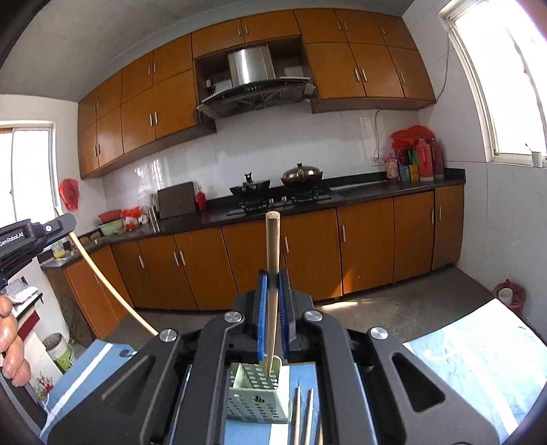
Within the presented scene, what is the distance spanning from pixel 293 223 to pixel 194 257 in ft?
2.42

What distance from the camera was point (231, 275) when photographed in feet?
4.73

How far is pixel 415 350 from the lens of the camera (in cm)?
30.4

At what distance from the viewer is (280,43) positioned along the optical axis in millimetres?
1268

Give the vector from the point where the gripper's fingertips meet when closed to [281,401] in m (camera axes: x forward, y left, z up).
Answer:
(0.079, -0.010, -0.204)

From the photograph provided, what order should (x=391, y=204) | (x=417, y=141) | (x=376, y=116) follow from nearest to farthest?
1. (x=391, y=204)
2. (x=417, y=141)
3. (x=376, y=116)

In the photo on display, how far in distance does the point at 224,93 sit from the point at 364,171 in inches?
52.99

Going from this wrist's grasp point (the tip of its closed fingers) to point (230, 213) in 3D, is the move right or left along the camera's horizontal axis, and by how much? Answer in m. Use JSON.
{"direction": "left", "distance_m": 0.306}

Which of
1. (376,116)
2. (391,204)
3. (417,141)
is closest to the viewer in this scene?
(391,204)

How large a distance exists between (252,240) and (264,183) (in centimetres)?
42.0

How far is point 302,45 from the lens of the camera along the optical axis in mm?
1245

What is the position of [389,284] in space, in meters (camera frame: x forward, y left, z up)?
(1.474, -0.936, -0.504)

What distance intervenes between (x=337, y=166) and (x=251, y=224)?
966 mm

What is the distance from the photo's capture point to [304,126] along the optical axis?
67.16 inches

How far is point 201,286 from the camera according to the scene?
1483 millimetres

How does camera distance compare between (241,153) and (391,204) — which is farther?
(241,153)

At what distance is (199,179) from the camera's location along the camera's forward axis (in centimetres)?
187.0

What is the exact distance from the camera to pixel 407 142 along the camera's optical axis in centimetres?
146.5

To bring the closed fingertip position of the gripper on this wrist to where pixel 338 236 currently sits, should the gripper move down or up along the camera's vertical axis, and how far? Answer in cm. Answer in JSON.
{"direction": "down", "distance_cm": 5.5}

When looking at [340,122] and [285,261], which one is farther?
[340,122]

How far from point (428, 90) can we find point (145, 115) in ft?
8.08

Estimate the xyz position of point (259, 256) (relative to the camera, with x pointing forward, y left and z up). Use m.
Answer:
(1.393, 0.092, -0.230)

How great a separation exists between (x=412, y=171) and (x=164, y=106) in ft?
7.03

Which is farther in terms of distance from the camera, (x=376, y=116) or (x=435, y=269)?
(x=376, y=116)

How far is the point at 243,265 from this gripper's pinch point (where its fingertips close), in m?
1.33

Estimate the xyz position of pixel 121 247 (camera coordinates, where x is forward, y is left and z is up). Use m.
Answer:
(1.467, 1.308, -0.215)

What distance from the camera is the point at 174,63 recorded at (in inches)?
49.97
